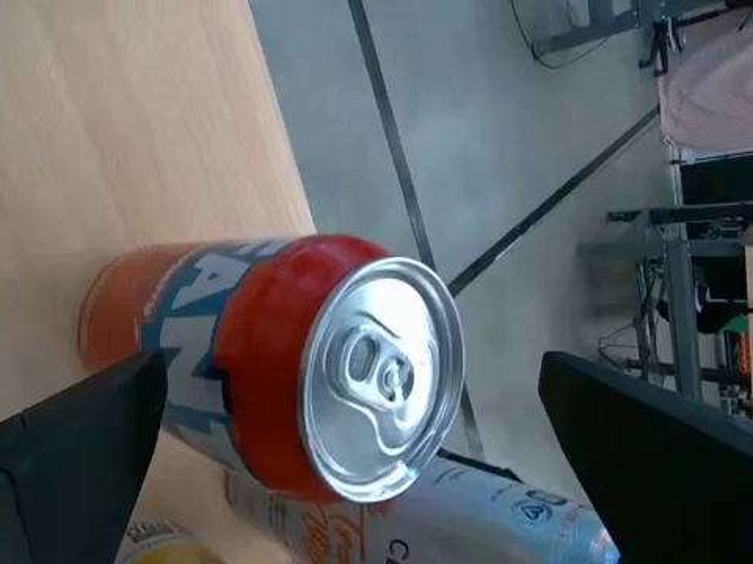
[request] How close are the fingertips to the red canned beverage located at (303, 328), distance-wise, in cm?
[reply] My estimate: 2.1 cm.
